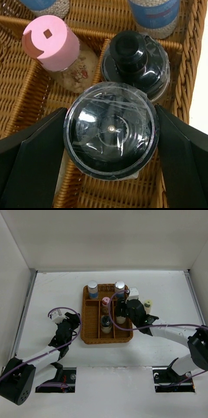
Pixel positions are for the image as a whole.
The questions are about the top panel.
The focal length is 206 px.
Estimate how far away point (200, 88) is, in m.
0.269
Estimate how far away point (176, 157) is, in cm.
9.3
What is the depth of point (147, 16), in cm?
22.3
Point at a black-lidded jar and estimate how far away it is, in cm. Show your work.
Location: (112, 137)
Opposite edges: (111, 82), (111, 180)
Size in the image = 180 - 82 = 98 px
Actual size: about 5.9 cm
Depth = focal length * actual size / size in the image = 206 * 5.9 / 98 = 12.4 cm
